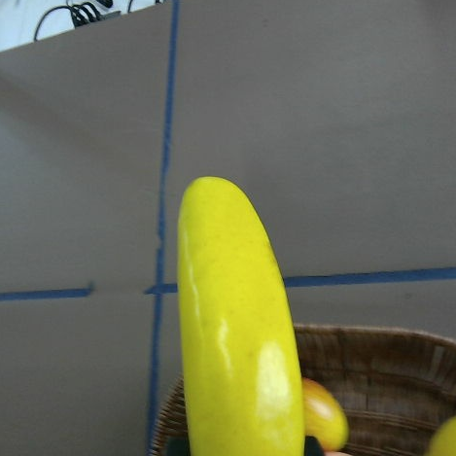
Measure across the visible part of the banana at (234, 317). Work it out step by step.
Physical size ~ 3.4 cm
Edge pixels: (181, 321), (288, 314)
Apparent size = sqrt((288 - 181)**2 + (321 - 314)**2) = 107 px
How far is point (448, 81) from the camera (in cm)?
44.0
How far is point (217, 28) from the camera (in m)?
0.575
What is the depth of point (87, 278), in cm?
52.2
